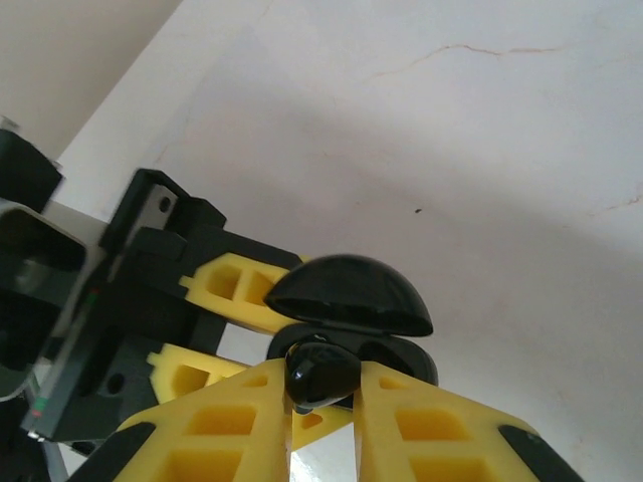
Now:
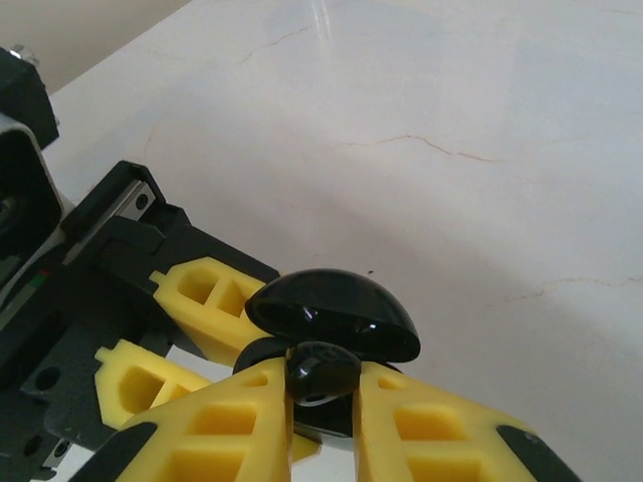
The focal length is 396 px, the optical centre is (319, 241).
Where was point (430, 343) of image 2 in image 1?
[495, 281]
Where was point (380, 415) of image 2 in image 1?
on the gripper
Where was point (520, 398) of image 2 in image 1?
[618, 332]
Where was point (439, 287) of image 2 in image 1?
[500, 214]
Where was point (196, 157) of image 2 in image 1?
[229, 127]
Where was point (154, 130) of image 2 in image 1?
[189, 110]
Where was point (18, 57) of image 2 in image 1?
moved
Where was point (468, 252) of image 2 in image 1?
[533, 167]
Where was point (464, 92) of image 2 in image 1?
out of view
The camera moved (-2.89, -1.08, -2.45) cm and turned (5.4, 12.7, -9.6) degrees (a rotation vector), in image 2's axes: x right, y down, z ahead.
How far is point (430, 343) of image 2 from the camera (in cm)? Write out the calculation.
In image 1: (495, 281)
Lens distortion: small
With the camera's turn undone = (495, 281) rotated by (-5.4, -12.7, 9.6) degrees = (389, 336)
Parallax in x = 389 - 430 = -41 px
Pixels from centre = 389 - 319 = 70 px
Depth = (focal length * move right - pixels from centre * move ahead) / parallax = (396 * (-2.89) - 70 * (-2.45)) / (-41) = (-1144.44 - (-171.5)) / (-41) = -972.94 / (-41) = 23.7 cm
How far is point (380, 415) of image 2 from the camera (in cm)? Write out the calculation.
In image 1: it moves with the camera, so can't triangulate
Depth by eye ≈ 6.6 cm
